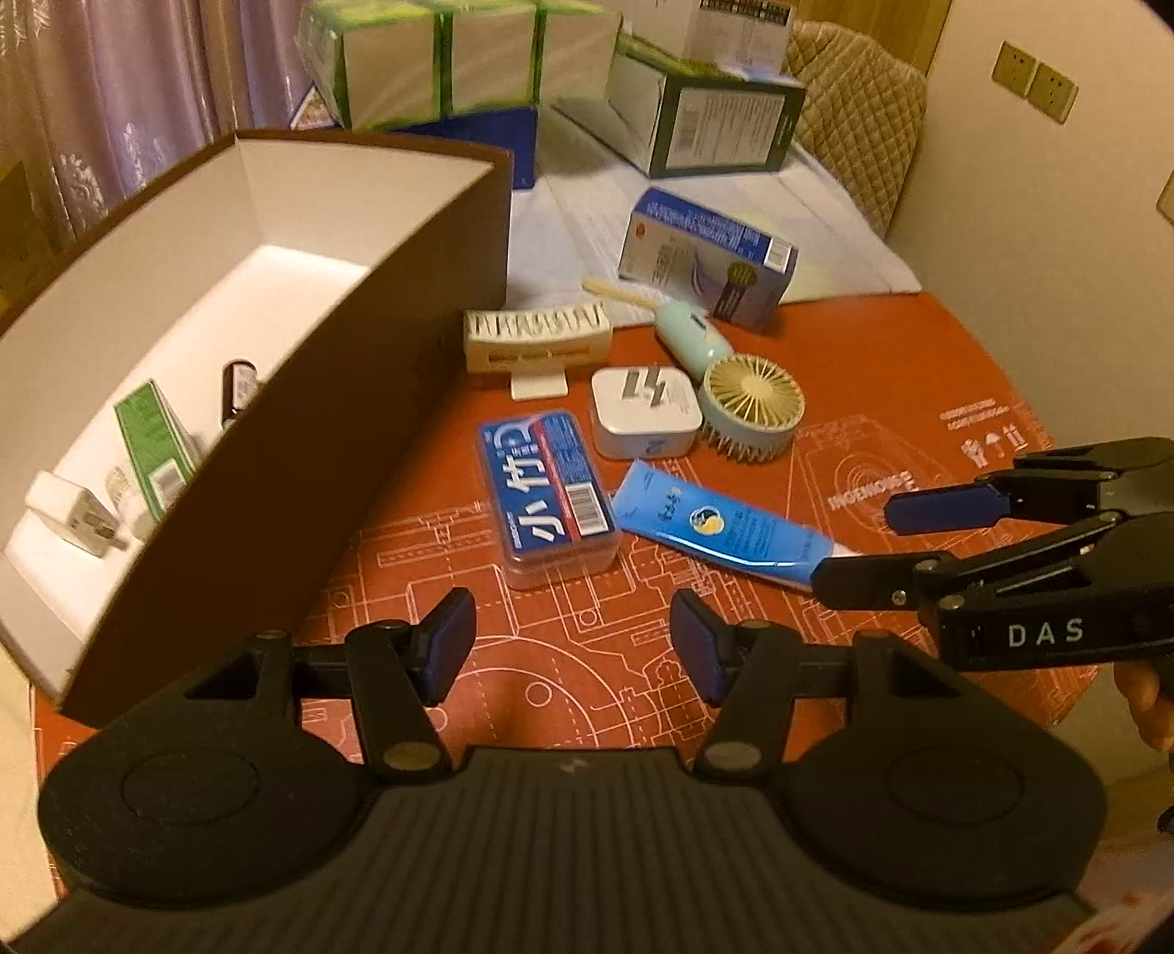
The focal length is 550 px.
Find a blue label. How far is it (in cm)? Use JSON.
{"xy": [547, 500], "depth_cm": 24.9}
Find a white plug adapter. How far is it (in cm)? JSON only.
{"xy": [643, 417], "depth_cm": 28.9}
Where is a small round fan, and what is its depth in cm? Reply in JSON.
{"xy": [749, 409], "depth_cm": 29.4}
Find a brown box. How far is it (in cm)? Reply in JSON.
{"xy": [307, 456], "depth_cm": 19.7}
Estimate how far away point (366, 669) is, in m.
0.083
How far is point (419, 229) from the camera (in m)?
0.219
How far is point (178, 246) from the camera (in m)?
0.302
